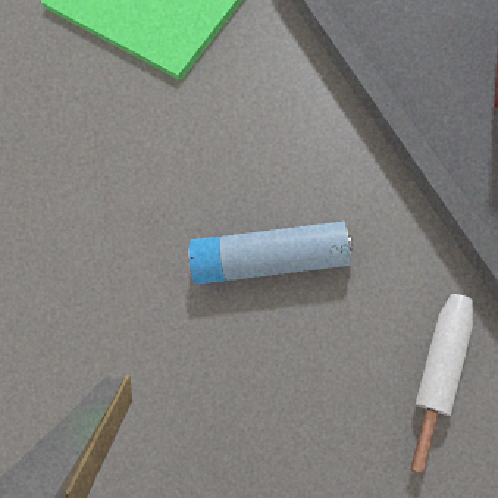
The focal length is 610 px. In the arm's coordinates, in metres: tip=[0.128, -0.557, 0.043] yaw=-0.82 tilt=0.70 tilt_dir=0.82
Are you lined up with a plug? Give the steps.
Plug: at (442, 370)
Where the gripper would land if it went straight down: (349, 402)
Gap right in the image ≈ 0.027 m
Gap up in the image ≈ 0.009 m
Image right, in the arm's axes = (cos(yaw), sin(yaw)) = (cos(-0.82), sin(-0.82)) = (0.682, -0.731)
Image up, in the arm's axes = (-sin(yaw), cos(yaw)) = (0.731, 0.682)
Move = gap right * image right + gap up * image up = 0.027 * (0.682, -0.731) + 0.009 * (0.731, 0.682) = (0.025, -0.014) m
Goal = tip + move = (0.128, -0.557) + (0.025, -0.014) = (0.153, -0.571) m
Distance to move = sqrt(0.025^2 + (-0.014)^2) = 0.029 m
Lined up (within 0.02 m)? 0.029 >= 0.02, so no
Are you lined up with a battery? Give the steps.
Battery: at (269, 253)
Where the gripper would land if it went straight down: (349, 402)
Gap right in the image ≈ -0.024 m
Gap up in the image ≈ 0.043 m
Image right, in the arm's axes = (cos(yaw), sin(yaw)) = (cos(-0.82), sin(-0.82)) = (0.682, -0.731)
Image up, in the arm's axes = (-sin(yaw), cos(yaw)) = (0.731, 0.682)
Move = gap right * image right + gap up * image up = -0.024 * (0.682, -0.731) + 0.043 * (0.731, 0.682) = (0.015, 0.047) m
Goal = tip + move = (0.128, -0.557) + (0.015, 0.047) = (0.143, -0.510) m
Distance to move = sqrt(0.015^2 + 0.047^2) = 0.049 m
Lined up (within 0.02 m)? 0.049 >= 0.02, so no
